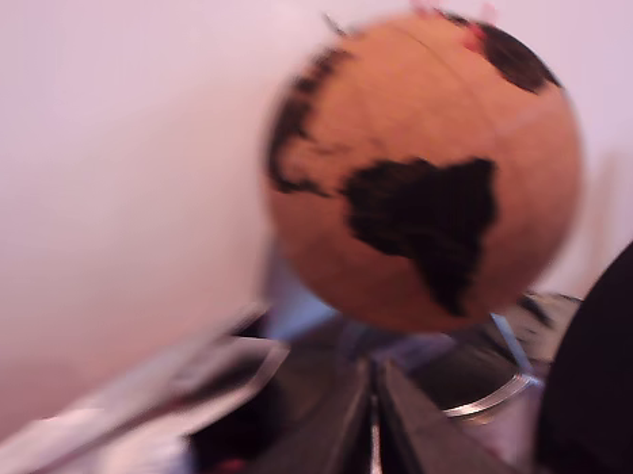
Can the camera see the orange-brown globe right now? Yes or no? Yes
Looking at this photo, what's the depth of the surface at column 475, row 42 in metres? 0.395
